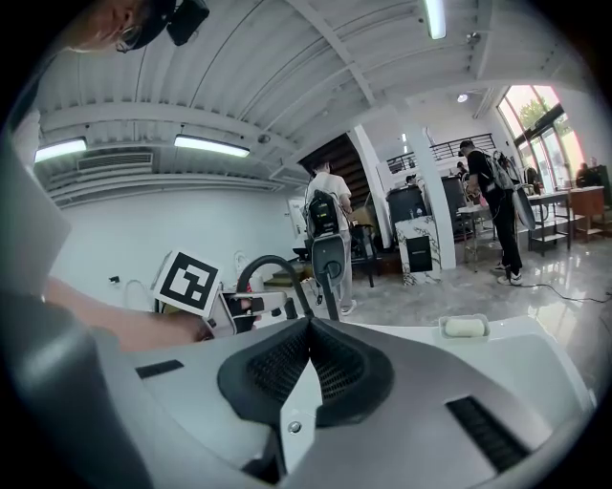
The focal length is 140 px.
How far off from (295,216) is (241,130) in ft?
16.187

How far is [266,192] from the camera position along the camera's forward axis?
6.212 meters

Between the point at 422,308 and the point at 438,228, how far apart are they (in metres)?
1.895

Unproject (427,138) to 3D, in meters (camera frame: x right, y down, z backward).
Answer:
(5.448, -4.739, -4.587)

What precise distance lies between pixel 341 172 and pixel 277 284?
488.0 cm

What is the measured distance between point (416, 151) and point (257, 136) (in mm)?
3850

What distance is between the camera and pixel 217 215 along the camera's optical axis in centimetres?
449.1

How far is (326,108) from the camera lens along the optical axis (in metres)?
2.974

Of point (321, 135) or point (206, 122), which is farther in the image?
point (321, 135)

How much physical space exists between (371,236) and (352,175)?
314.9 centimetres

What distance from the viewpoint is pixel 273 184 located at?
18.694 feet

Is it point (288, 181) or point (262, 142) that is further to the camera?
point (288, 181)

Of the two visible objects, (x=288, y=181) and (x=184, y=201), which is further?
(x=288, y=181)

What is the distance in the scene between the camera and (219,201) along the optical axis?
458.6 cm

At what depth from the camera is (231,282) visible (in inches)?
177.72

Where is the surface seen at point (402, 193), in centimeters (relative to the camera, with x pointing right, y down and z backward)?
(237.1, -122.8, -318.9)

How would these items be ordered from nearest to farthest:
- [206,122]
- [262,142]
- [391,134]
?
1. [206,122]
2. [262,142]
3. [391,134]

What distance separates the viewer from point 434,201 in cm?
248.1

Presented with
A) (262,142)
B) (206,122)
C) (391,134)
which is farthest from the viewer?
(391,134)

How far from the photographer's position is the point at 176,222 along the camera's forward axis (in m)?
3.471

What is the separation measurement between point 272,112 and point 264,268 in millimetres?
5164

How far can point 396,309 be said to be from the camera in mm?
1914

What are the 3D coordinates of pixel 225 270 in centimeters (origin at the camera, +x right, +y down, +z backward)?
(-276.5, 96.4, -441.2)
